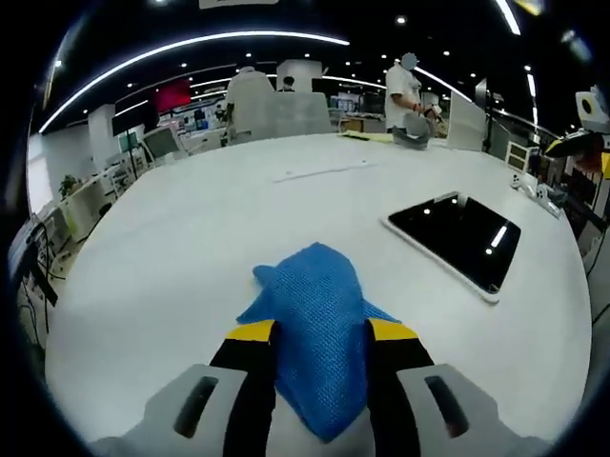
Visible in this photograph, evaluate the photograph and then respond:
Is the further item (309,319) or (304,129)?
(304,129)

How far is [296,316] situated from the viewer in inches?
4.10

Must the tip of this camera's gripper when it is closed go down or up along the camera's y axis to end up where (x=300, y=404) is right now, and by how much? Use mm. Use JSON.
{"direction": "down", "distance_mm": 35}

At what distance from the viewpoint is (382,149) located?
0.639m

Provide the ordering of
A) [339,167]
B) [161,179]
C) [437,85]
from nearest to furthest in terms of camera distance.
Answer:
[339,167] < [161,179] < [437,85]

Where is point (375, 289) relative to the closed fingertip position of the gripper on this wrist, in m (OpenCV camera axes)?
(0.051, -0.004, 0.032)

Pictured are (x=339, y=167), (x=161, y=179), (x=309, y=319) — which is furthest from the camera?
(x=161, y=179)

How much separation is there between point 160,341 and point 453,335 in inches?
8.95

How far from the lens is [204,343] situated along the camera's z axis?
11.4 cm

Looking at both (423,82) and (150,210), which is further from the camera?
(423,82)

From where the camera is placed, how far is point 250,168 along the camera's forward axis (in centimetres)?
45.0

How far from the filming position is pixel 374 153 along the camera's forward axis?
22.79 inches

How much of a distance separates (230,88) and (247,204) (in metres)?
2.135

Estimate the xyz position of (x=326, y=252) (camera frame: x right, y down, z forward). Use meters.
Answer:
(0.007, 0.014, 0.144)

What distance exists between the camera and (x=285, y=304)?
0.113 m

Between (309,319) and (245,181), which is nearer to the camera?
(309,319)

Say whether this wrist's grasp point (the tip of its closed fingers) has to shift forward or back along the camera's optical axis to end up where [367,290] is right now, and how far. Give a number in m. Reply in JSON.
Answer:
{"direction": "forward", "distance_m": 0.032}

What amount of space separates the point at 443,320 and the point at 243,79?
236.3 centimetres

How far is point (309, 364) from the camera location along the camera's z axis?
0.278ft

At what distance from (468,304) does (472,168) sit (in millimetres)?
679

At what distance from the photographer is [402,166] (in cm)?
47.0

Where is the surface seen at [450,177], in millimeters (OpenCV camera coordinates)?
(343, -143, 419)

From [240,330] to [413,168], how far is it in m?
0.522

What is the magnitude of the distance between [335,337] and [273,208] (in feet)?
0.710

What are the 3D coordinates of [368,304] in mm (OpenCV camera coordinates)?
(36, 49, 129)

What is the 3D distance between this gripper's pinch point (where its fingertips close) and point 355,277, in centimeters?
3.6

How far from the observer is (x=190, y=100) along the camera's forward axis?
1.792m
